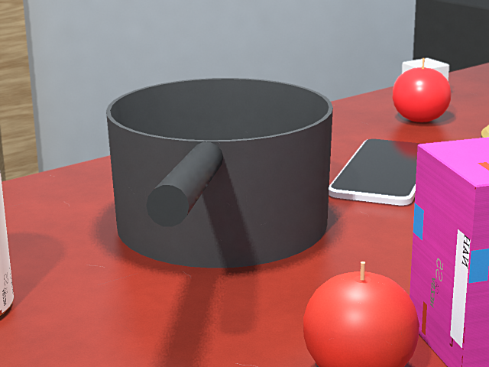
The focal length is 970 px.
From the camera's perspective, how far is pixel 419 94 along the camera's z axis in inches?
38.52

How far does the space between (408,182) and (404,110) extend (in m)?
0.187

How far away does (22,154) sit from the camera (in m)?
2.907

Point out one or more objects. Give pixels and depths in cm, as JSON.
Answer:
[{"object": "pot", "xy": [248, 185], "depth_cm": 66.9}]

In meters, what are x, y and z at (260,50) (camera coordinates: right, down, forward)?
(0.053, -0.425, 3.118)

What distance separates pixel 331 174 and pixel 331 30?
2.350m

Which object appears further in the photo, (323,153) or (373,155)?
(373,155)

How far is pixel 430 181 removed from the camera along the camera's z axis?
55.9 cm

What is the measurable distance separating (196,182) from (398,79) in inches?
20.25

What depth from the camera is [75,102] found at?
9.912 feet

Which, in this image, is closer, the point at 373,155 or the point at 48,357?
the point at 48,357

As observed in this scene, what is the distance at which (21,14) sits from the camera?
278.3 centimetres

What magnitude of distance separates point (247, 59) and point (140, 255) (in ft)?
8.036

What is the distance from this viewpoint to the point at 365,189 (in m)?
0.809

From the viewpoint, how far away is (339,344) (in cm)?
51.9

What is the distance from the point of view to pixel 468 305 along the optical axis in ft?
1.740

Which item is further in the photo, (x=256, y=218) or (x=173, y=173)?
(x=256, y=218)

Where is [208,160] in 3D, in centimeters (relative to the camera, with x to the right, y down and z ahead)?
(-2.2, -1.4, 59.8)
